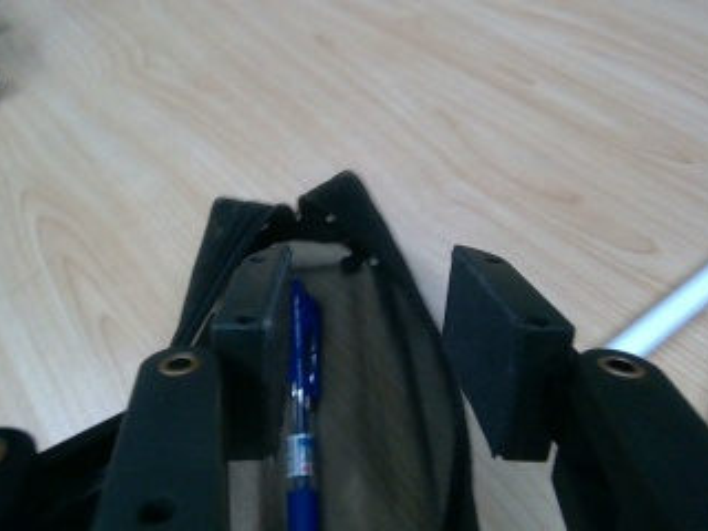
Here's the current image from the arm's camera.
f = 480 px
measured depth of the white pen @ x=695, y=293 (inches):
8.5
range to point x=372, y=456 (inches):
7.7
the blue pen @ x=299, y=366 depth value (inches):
8.3
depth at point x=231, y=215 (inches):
7.2
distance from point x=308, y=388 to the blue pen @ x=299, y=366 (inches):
0.4
